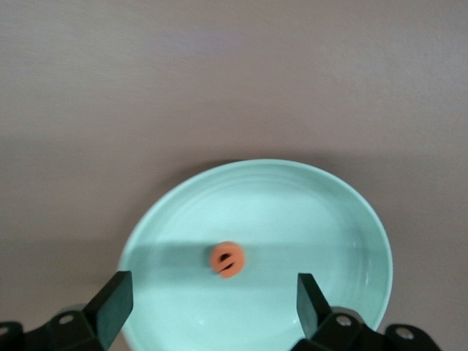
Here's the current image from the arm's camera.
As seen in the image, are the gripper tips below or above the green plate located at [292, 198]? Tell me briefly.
The gripper tips appear below the green plate located at [292, 198] in the image.
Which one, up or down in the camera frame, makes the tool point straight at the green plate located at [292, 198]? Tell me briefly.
Move up in the image.
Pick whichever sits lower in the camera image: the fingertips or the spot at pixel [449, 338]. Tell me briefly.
The spot at pixel [449, 338] is lower in the camera image.
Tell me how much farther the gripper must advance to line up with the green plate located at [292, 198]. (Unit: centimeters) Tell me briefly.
4.8cm or so.
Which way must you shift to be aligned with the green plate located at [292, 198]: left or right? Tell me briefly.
Right, no doubt.
